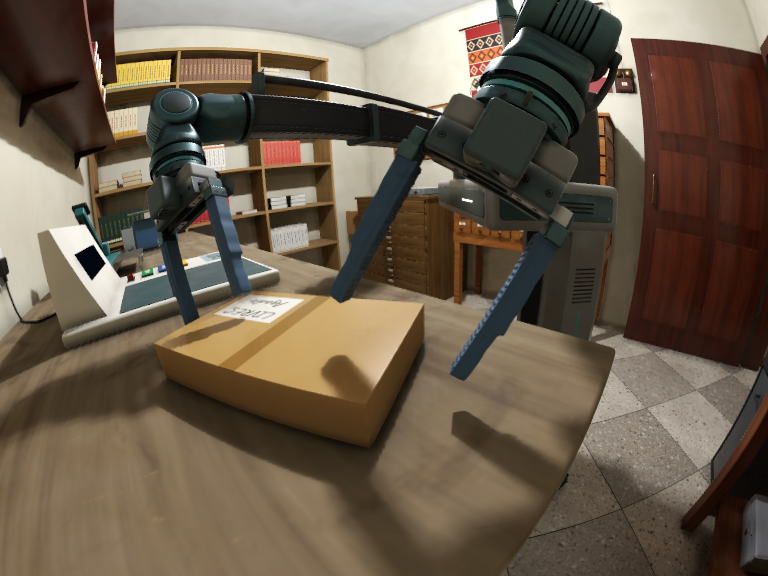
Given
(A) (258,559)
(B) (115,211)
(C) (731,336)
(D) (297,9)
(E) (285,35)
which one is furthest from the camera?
(E) (285,35)

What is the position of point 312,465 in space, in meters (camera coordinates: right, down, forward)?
(-0.039, 0.097, 0.150)

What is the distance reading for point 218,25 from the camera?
1834 mm

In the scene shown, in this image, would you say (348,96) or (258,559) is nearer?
(258,559)

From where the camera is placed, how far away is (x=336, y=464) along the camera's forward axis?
0.15 meters

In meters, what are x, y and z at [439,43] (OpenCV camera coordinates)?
(0.523, -2.305, 2.286)

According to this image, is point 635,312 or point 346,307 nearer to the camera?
point 346,307

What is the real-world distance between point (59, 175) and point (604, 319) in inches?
134.98

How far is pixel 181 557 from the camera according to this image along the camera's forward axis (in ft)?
0.27

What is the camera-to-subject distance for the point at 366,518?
0.12 meters

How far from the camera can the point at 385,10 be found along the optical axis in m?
2.07

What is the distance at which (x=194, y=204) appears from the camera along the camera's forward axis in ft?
0.89

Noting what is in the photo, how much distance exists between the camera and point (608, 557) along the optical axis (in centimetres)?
52.4

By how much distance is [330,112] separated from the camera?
1.434 feet

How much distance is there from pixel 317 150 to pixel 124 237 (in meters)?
2.10

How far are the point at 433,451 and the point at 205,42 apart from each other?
3.25 metres

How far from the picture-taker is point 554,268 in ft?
2.31

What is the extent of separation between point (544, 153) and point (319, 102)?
39.4cm

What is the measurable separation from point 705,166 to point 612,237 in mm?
888

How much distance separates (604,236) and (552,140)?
26.91 inches

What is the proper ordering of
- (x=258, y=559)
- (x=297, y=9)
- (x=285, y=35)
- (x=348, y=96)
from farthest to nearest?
1. (x=348, y=96)
2. (x=285, y=35)
3. (x=297, y=9)
4. (x=258, y=559)

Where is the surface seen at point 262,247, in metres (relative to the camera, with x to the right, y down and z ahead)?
(-1.094, -0.365, 2.654)
